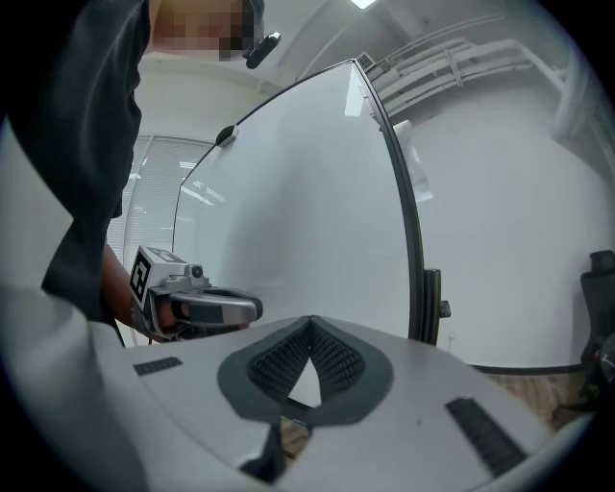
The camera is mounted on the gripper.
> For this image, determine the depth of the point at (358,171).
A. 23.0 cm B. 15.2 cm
A.
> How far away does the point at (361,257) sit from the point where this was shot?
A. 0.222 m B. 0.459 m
A.
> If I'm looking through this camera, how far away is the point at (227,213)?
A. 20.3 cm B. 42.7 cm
B.
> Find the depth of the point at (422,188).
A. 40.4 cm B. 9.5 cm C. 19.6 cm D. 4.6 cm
C.
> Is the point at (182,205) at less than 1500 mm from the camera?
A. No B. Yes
B.
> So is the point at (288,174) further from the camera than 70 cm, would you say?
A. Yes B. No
B.
